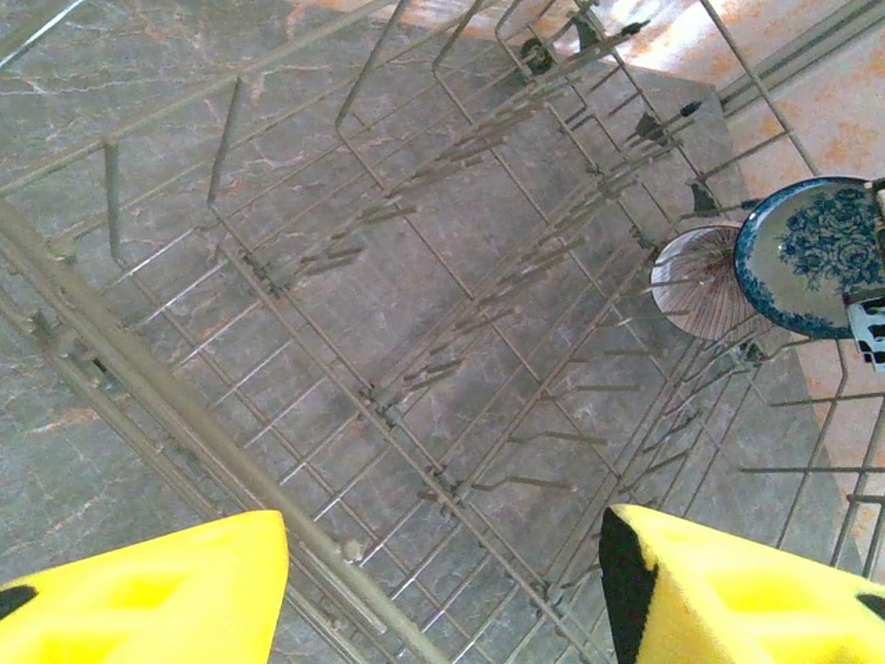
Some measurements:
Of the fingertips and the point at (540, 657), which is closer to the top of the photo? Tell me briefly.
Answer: The fingertips are closer to the top edge than the point at (540, 657).
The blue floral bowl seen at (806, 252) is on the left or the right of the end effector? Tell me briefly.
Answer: I'm going with right.
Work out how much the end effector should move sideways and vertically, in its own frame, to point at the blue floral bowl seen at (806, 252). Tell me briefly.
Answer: You'd move 26.8 cm to the right and 4.8 cm down.
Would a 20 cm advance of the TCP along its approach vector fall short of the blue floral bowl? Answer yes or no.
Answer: Yes
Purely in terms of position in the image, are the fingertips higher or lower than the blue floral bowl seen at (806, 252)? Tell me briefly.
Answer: The fingertips are lower in the image.
